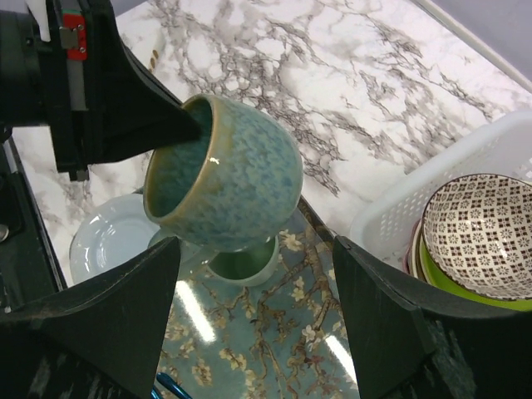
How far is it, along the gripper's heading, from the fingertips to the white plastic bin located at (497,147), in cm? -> 19.7
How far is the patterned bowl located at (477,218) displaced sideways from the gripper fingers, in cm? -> right 22.3
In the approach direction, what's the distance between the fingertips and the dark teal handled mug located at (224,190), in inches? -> 1.8
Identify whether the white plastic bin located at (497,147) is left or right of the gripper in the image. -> right
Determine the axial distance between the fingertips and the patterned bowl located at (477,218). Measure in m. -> 0.119
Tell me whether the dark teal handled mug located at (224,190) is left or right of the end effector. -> left
